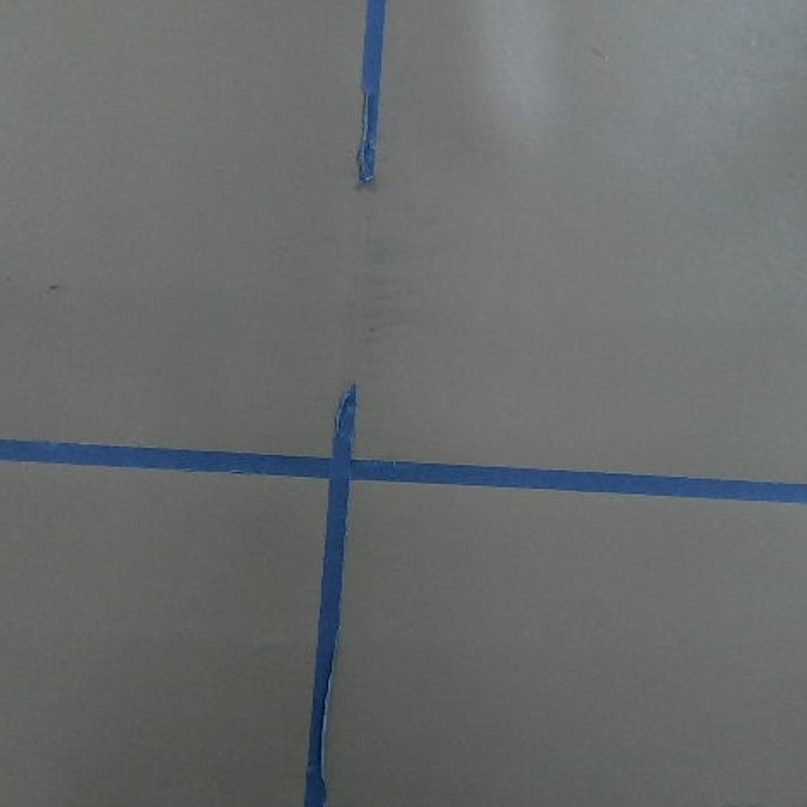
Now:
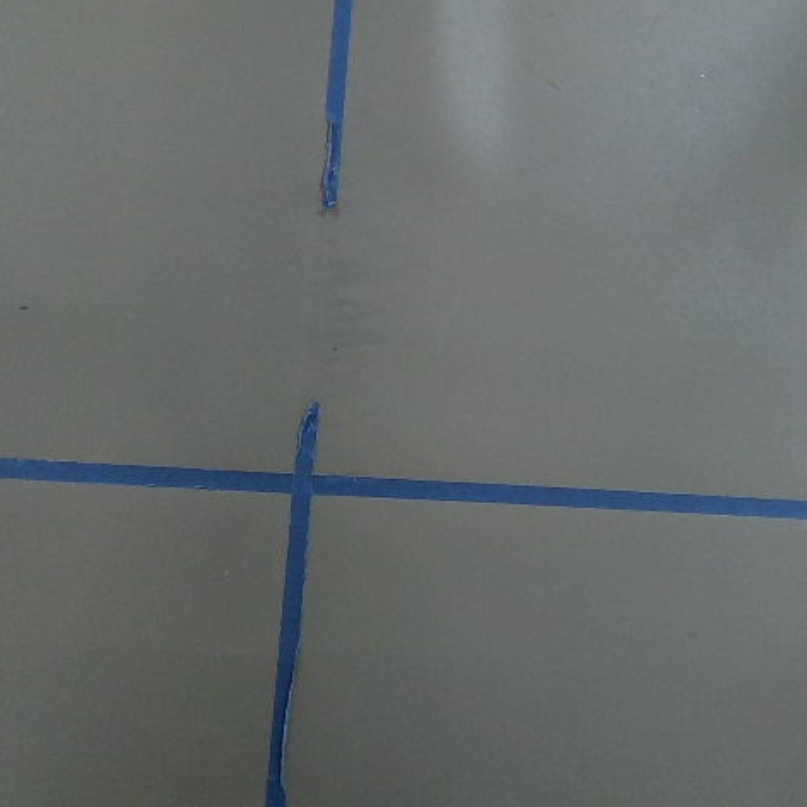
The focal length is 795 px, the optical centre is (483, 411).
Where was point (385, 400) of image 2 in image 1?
[425, 383]
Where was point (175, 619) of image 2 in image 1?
[212, 607]
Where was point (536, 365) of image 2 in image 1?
[580, 345]
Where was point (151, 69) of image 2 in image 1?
[181, 39]
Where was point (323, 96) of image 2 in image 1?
[359, 66]
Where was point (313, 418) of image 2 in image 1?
[351, 400]
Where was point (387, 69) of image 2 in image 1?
[424, 37]
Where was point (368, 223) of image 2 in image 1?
[406, 198]
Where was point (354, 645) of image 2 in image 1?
[395, 634]
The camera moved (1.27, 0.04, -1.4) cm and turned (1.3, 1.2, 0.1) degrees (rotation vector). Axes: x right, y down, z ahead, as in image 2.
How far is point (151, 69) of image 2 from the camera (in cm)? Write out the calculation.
Same point in image 1: (181, 39)
Lens distortion: small
Without the rotation = (181, 39) rotated by (-1.3, -1.2, -0.1) degrees = (164, 58)
Parallax in x = 164 − 151 = 13 px
Pixels from centre = 164 − 483 = -319 px
Depth = (focal length × move right − pixels from centre × move ahead) / parallax = (795 × 1.27 − (-319) × (-1.4)) / 13 = (1009.65 − 446.6) / 13 = 563.05 / 13 = 43.3 cm
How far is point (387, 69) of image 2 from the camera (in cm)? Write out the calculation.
Same point in image 1: (424, 37)
Lens distortion: small
Without the rotation = (424, 37) rotated by (-1.3, -1.2, -0.1) degrees = (407, 58)
Parallax in x = 407 − 387 = 20 px
Pixels from centre = 407 − 483 = -76 px
Depth = (focal length × move right − pixels from centre × move ahead) / parallax = (795 × 1.27 − (-76) × (-1.4)) / 20 = (1009.65 − 106.4) / 20 = 903.25 / 20 = 45.2 cm
